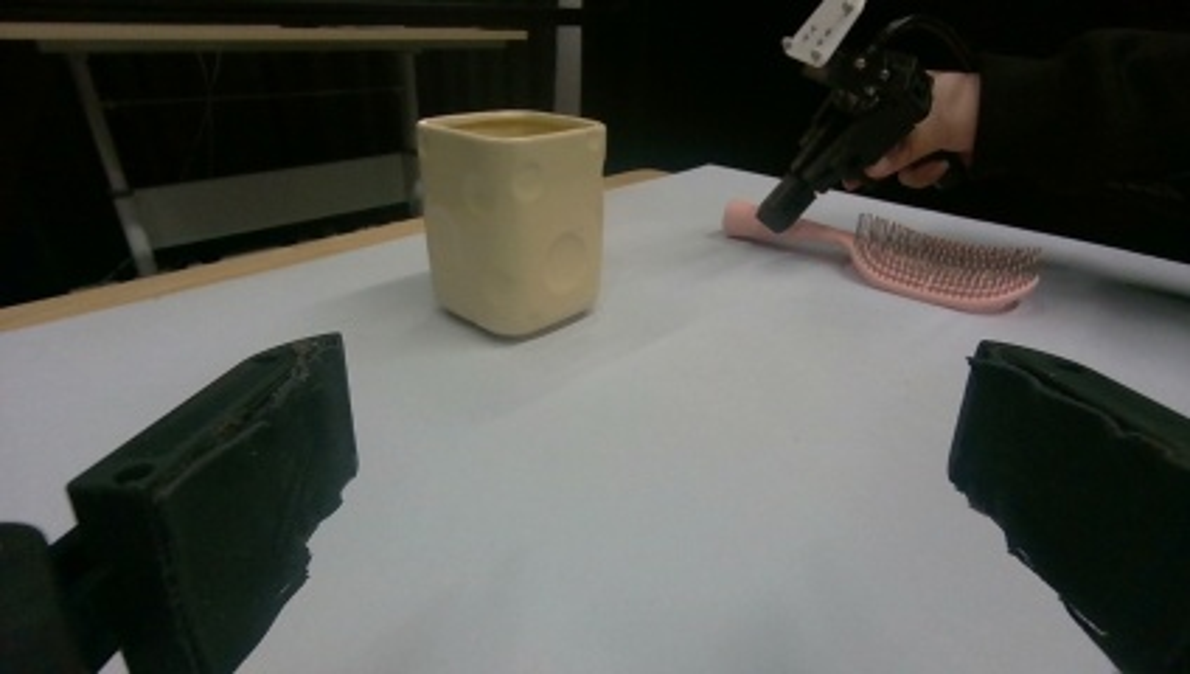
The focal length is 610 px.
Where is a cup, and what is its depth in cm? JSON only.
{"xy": [509, 161], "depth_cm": 28.7}
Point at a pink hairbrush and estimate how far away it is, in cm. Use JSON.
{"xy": [969, 276], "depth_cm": 42.1}
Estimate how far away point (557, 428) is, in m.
0.27
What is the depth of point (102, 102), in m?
1.41
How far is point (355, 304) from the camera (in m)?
0.38
